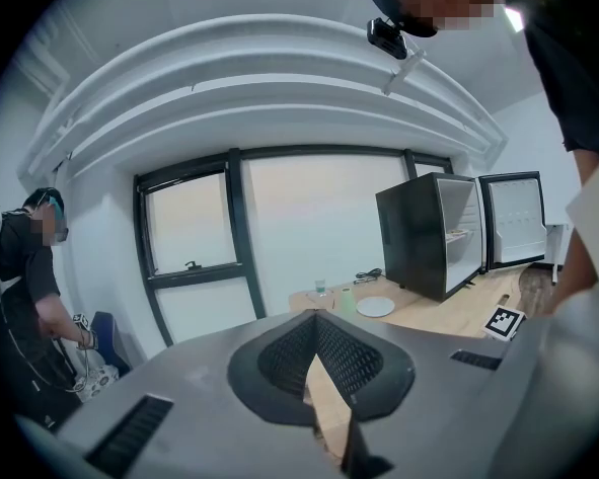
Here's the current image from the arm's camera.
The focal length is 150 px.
Distance of the point at (388, 287) from the lens?
=> About 27.2 in from the camera.
camera to the point at (370, 125) distance pls
=> Maybe 35.9 in.
What depth does the camera see the point at (371, 200) at?
=> It's about 49.3 in away.
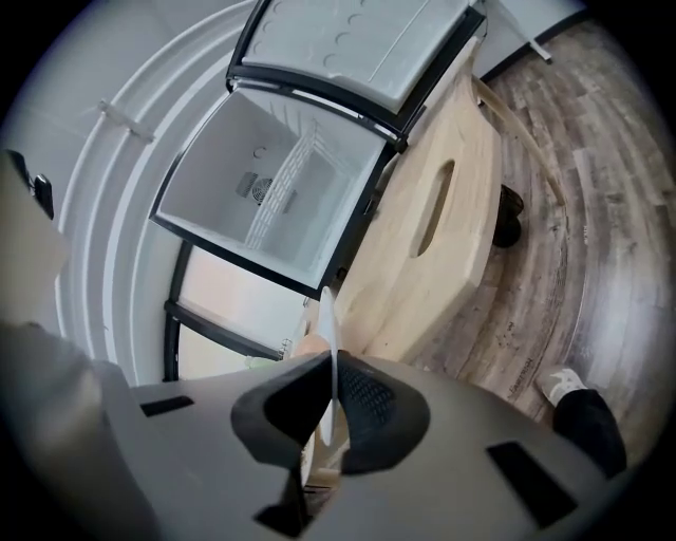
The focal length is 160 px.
Distance of the point at (316, 306) from the lens?
=> About 20.4 in from the camera.
camera to the point at (439, 193) distance pls
=> Maybe 5.9 in.
What depth does the camera see the point at (277, 366) at?
=> It's about 3.1 in away.
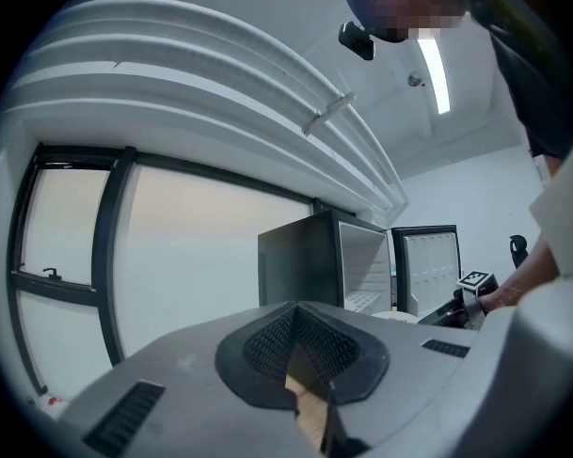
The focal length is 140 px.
Distance of the point at (382, 259) from the lens?
=> About 19.9 in from the camera.
camera to the point at (403, 123) distance pls
=> Maybe 63.9 in.
What depth does the camera see the point at (352, 147) at?
=> It's about 40.9 in away.
